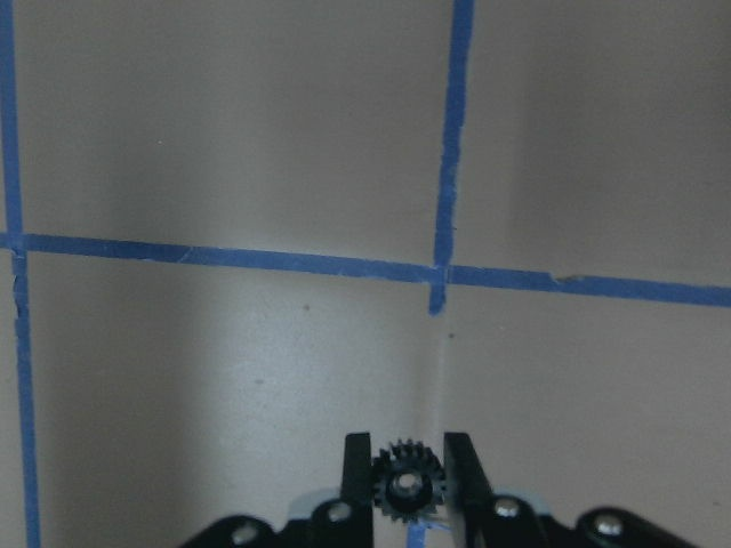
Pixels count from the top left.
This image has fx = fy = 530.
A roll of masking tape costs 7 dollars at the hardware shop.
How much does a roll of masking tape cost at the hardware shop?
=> A roll of masking tape costs 7 dollars there.
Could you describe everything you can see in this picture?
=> A black two-fingered gripper at the bottom of the view has a small dark toothed gear between its fingertips. Behind it is a plain greyish-beige surface marked with crossing strips of blue tape. The surface has a few small specks and is otherwise mostly bare.
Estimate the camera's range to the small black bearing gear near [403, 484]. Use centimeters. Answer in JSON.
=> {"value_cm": 15.5}
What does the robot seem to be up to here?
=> It seems to be holding a small dark gear between its fingers, perhaps to move or place it.
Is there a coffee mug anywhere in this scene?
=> No, there isn't one.
